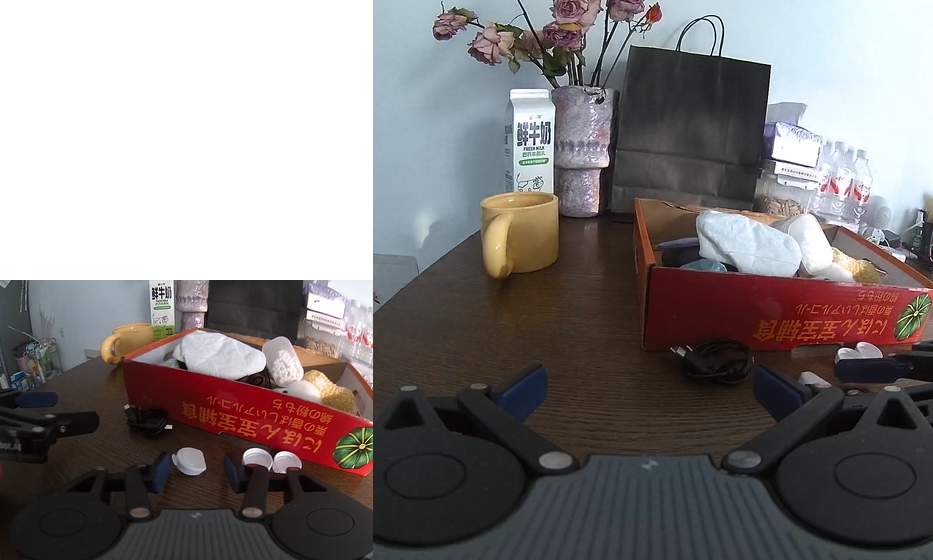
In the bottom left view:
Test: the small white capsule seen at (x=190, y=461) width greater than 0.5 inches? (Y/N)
Y
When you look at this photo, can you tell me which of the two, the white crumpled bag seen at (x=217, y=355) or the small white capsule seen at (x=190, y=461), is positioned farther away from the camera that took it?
the white crumpled bag
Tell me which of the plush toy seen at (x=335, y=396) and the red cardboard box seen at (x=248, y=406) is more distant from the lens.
the plush toy
